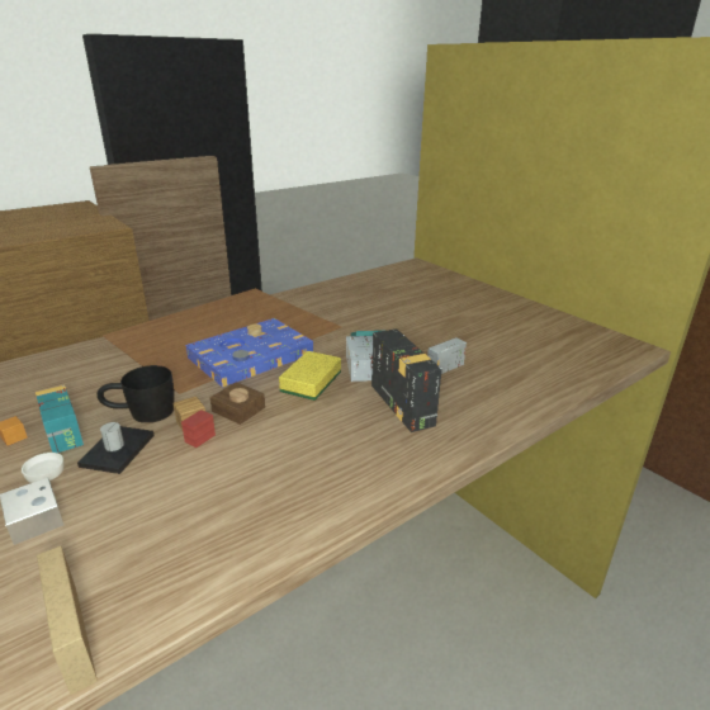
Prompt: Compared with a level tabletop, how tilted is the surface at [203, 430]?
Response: 89°

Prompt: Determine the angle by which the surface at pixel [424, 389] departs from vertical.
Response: 0°

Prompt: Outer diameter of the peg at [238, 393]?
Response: 3 cm

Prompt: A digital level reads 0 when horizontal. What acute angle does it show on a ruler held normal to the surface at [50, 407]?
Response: 90°

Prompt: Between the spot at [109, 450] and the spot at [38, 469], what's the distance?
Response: 9 cm

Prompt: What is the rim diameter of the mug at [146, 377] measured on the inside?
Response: 7 cm

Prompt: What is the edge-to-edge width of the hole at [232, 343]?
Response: 5 cm

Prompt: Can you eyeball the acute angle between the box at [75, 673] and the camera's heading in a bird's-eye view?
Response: 33°

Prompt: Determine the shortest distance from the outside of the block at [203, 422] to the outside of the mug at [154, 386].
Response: 7 cm

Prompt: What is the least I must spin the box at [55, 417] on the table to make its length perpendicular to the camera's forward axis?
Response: 57°

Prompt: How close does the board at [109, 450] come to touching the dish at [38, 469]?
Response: 2 cm

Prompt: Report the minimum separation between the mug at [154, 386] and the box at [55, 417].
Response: 4 cm

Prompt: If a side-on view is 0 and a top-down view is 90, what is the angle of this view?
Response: 28°

